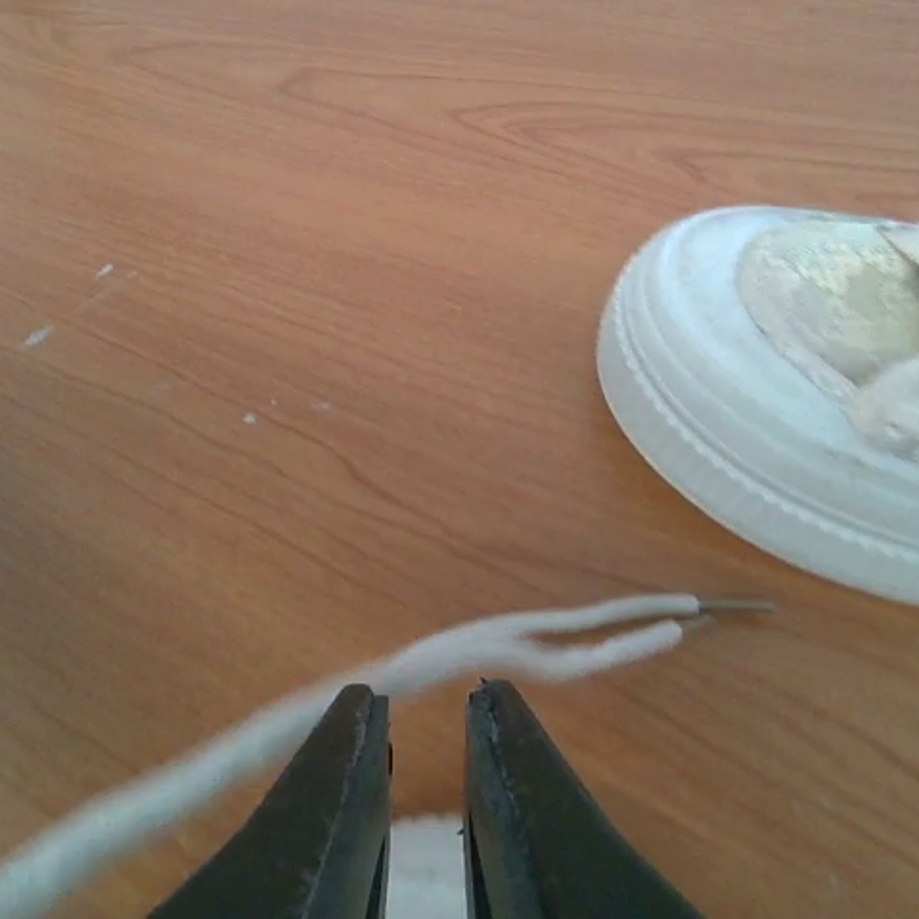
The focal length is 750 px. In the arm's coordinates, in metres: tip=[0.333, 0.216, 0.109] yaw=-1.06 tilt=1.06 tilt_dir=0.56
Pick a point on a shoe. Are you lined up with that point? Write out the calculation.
Shoe: pixel (818, 372)
Spot straight below the gripper: (464, 841)
Gap right in the picture ~ 0.089 m
Gap up in the picture ~ 0.093 m
Picture right, in the arm's axes = (cos(yaw), sin(yaw)) = (cos(-1.06), sin(-1.06)) = (0.489, -0.872)
Picture up, in the arm's axes = (-sin(yaw), cos(yaw)) = (0.872, 0.489)
Move = gap right * picture right + gap up * picture up = 0.089 * (0.489, -0.872) + 0.093 * (0.872, 0.489) = (0.125, -0.032) m
New position = tip + move = (0.333, 0.216) + (0.125, -0.032) = (0.458, 0.184) m
Distance to move = sqrt(0.125**2 + (-0.032)**2) = 0.129 m
Lined up (within 0.02 m)? 0.129 >= 0.02, so no
